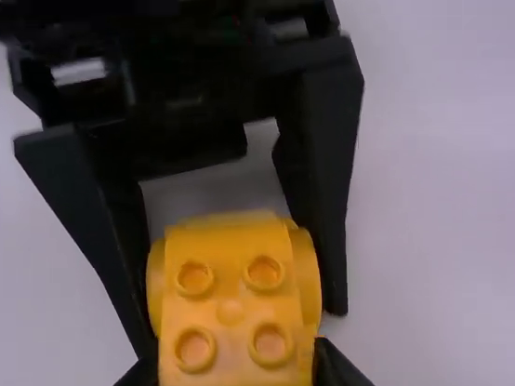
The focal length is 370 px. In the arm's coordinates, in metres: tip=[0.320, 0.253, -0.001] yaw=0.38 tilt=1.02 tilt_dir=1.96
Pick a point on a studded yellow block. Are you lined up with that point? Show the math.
Studded yellow block: at (233, 278)
Spot straight below the gripper: (242, 361)
Gap right in the picture ~ -0.001 m
Gap up in the picture ~ 0.016 m
Picture right, in the arm's axes = (cos(yaw), sin(yaw)) = (cos(0.38), sin(0.38)) = (0.929, 0.371)
Picture up, in the arm's axes = (-sin(yaw), cos(yaw)) = (-0.371, 0.929)
Move = gap right * picture right + gap up * picture up = -0.001 * (0.929, 0.371) + 0.016 * (-0.371, 0.929) = (-0.007, 0.014) m
Target = tip + move = (0.320, 0.253) + (-0.007, 0.014) = (0.313, 0.267) m
Length of the move = sqrt((-0.007)**2 + 0.014**2) = 0.016 m
Lined up (within 0.02 m)? 0.016 < 0.02, so yes
